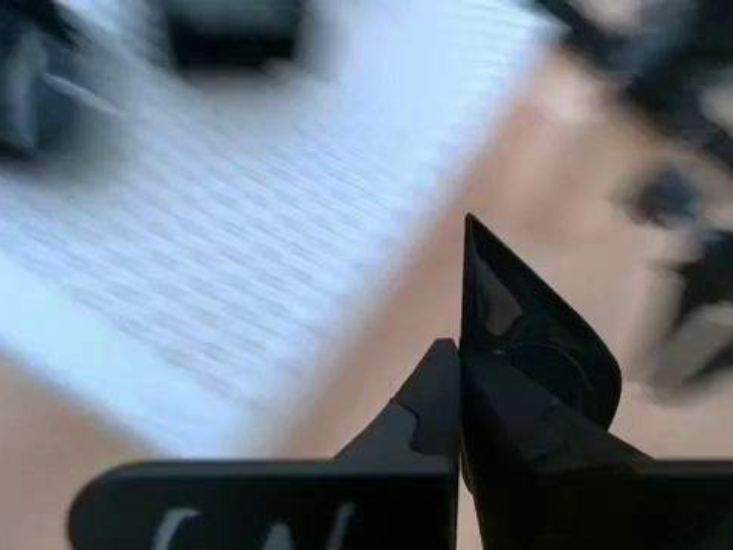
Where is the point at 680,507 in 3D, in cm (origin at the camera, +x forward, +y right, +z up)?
(3.3, 2.2, -1.7)

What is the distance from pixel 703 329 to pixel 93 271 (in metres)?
0.293

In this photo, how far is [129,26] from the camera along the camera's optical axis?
0.663 ft

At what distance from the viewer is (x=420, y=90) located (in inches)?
9.55

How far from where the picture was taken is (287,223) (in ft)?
0.616

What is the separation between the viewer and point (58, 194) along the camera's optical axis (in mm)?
166

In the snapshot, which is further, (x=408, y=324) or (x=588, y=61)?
(x=588, y=61)

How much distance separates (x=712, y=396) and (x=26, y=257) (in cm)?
49.5

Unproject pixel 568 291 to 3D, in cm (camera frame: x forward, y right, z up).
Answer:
(40.9, 17.4, -1.4)

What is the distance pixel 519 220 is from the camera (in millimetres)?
424

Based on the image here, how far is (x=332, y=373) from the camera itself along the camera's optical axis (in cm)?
31.3

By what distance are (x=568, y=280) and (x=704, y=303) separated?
6.17 inches

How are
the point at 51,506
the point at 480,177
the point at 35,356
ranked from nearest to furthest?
the point at 35,356, the point at 51,506, the point at 480,177

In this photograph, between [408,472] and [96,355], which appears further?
[96,355]

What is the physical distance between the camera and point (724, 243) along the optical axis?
249 millimetres

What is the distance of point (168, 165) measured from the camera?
0.183 m

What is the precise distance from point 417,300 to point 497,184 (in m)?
0.150
